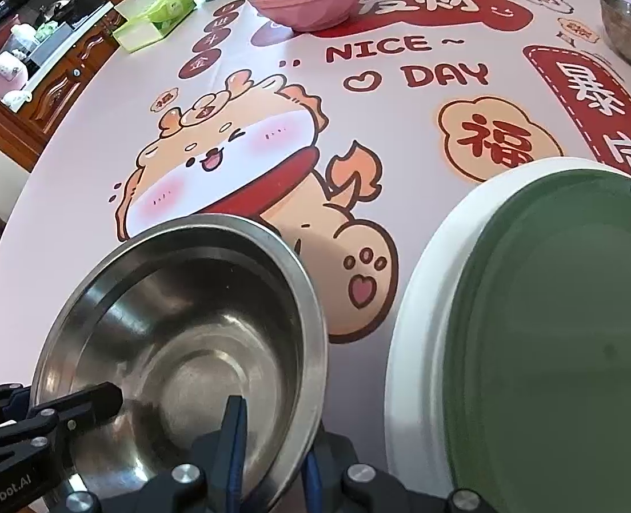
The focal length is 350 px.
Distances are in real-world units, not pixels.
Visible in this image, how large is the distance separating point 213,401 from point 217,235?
0.079 metres

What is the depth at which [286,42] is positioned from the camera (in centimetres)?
31.8

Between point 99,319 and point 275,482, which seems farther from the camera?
point 99,319

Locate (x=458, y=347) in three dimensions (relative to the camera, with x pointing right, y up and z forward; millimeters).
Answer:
(48, -28, 107)

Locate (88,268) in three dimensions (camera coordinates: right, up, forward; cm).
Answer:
(-17.9, -0.3, 23.6)

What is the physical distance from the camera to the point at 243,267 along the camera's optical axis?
0.150 meters

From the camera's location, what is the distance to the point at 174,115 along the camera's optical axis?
0.304 meters

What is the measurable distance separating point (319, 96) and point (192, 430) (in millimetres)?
241

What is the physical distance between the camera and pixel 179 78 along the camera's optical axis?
1.148ft

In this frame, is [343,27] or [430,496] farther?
[343,27]

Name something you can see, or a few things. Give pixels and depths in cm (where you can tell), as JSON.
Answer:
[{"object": "dark green round plate", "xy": [599, 379]}, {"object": "white round plate", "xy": [422, 310], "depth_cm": 13.5}]

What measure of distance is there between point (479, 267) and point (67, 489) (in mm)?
201

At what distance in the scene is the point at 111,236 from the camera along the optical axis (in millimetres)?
244

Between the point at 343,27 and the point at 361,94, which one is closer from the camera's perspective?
the point at 361,94

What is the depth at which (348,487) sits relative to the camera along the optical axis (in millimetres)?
70

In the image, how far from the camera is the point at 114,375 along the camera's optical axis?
0.515 feet

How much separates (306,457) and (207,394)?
87 millimetres

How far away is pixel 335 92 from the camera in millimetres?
248
